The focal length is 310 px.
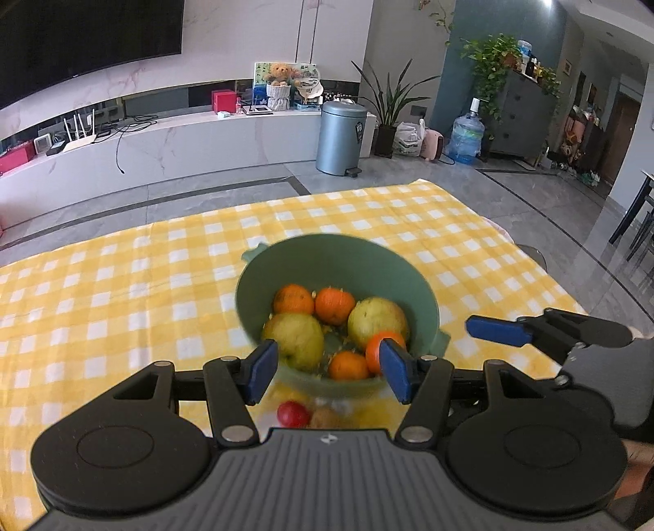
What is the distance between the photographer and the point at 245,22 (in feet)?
4.011

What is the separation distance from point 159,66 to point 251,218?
1465 millimetres

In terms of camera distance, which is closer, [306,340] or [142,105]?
[306,340]

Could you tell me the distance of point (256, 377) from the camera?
10.0 centimetres

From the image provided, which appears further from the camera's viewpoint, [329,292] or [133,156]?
[133,156]

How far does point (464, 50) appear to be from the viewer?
1825mm

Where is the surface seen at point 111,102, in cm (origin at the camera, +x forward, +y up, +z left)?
(117.1, 94.9, 120.7)

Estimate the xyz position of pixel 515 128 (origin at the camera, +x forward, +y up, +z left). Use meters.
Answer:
(2.304, 1.400, -1.814)

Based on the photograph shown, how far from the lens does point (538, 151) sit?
2.706m

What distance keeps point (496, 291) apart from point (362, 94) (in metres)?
1.913

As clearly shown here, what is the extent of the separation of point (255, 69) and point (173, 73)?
48.1 cm

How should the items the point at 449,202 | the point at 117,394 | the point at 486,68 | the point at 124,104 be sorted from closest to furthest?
the point at 117,394, the point at 449,202, the point at 124,104, the point at 486,68

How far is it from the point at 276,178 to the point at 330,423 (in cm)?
148.0

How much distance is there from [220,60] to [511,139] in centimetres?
261.2

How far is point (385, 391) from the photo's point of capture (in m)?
0.294

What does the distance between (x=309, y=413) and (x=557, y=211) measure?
2.591m

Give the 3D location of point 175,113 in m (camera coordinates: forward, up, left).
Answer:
(1.454, 0.940, 0.898)

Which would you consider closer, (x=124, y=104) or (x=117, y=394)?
(x=117, y=394)

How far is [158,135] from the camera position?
4.121 feet

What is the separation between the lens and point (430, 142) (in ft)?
6.610

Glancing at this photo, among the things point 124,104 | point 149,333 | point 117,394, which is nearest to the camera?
point 117,394

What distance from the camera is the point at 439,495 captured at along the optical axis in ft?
0.138

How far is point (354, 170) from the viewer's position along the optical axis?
1650mm
